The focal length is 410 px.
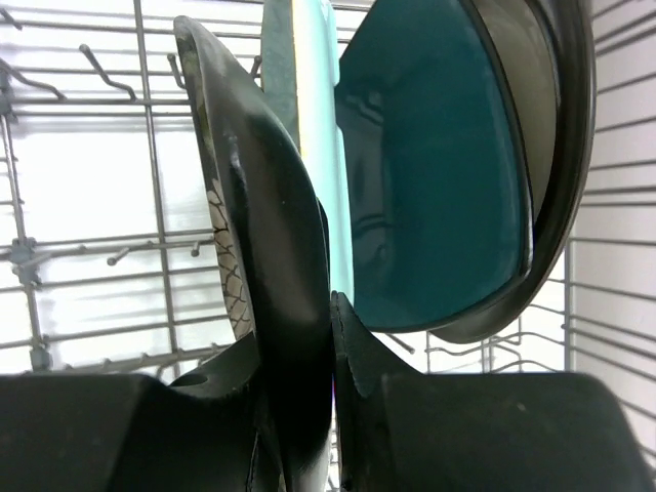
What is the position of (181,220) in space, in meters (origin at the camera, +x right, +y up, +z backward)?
(-0.118, 0.022, -0.322)

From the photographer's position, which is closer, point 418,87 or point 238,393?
point 238,393

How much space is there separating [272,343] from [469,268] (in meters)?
0.123

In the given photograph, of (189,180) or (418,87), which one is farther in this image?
(189,180)

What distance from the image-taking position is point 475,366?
417 millimetres

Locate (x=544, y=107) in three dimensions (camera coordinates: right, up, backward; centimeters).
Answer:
(8.1, 5.3, -15.1)

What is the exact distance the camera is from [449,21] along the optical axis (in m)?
0.180

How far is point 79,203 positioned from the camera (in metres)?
0.301

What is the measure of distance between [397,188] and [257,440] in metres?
0.225

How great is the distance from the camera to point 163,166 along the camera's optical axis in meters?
0.317

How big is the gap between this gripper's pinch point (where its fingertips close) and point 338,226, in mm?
50

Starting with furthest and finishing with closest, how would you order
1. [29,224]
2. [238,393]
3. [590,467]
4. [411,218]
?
[29,224], [411,218], [238,393], [590,467]

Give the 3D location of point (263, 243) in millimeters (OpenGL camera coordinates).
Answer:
(-14, 1, -86)

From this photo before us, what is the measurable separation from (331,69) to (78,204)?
223 mm

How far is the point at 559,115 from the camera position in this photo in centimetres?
14.6

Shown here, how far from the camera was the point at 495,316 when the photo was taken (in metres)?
0.182

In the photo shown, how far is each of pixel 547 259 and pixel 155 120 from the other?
290 mm

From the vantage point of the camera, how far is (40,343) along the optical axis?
0.953ft

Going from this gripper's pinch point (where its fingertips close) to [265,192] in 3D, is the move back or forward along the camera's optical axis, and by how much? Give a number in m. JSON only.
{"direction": "back", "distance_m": 0.062}

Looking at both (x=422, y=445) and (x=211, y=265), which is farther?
(x=211, y=265)

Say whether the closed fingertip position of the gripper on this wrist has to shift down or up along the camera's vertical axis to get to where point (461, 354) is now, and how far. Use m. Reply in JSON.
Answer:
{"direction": "down", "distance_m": 0.086}

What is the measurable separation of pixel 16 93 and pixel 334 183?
25.1 centimetres

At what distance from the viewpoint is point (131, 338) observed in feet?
1.053

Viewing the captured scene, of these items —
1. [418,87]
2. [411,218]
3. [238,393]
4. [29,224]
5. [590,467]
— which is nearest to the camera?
[590,467]

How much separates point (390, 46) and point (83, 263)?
263mm

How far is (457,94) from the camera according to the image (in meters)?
0.184

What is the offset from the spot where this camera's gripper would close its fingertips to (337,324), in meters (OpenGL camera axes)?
(0.007, -0.001, 0.040)
